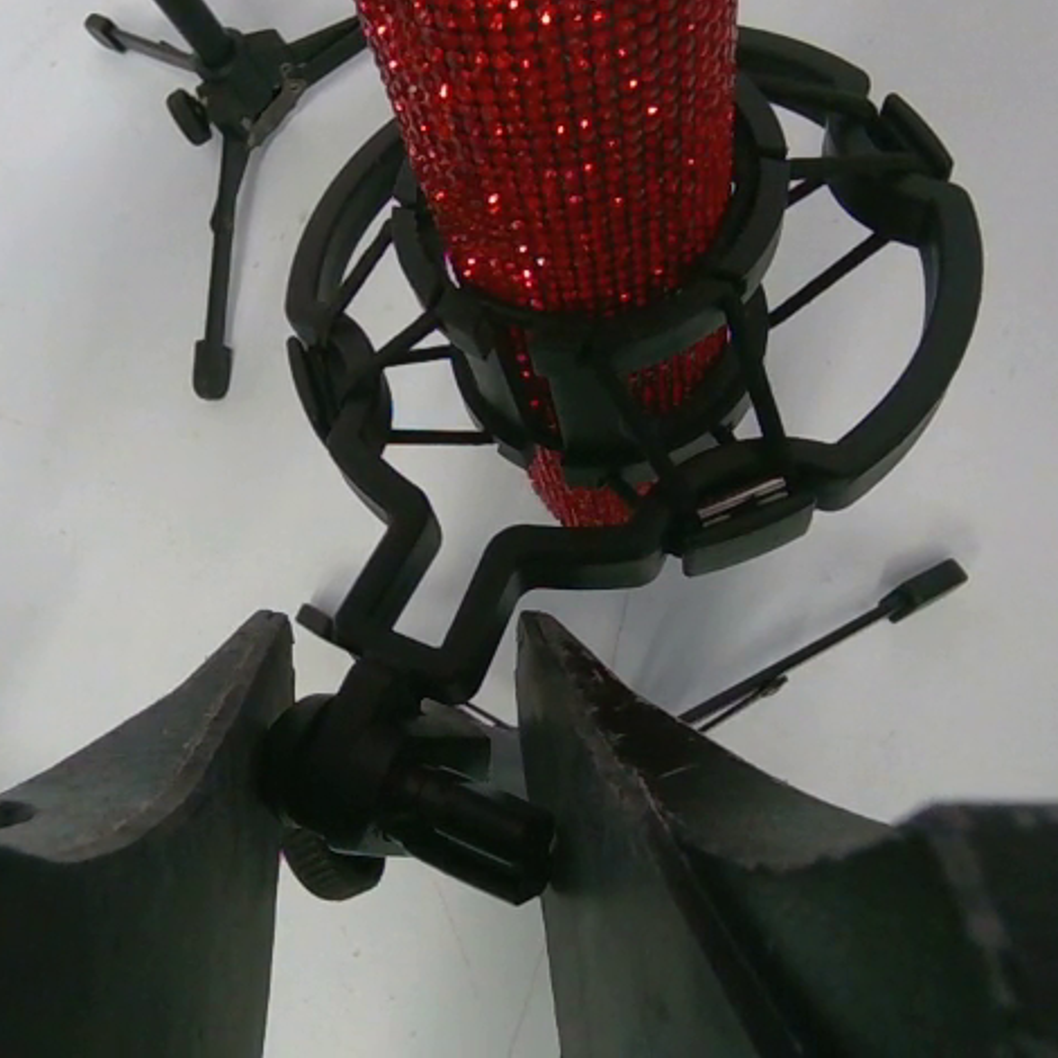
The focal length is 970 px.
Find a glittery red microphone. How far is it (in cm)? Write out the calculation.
Pixel: (563, 136)
Edge pixels: (406, 145), (730, 145)
Apparent size = 730 − 406 = 324 px
Actual size ≈ 3.8 cm
Depth = focal length × actual size ÷ apparent size = 970 × 3.8 ÷ 324 = 11.4 cm
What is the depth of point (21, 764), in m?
0.364
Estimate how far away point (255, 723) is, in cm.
11.1
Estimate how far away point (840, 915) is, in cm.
4.5
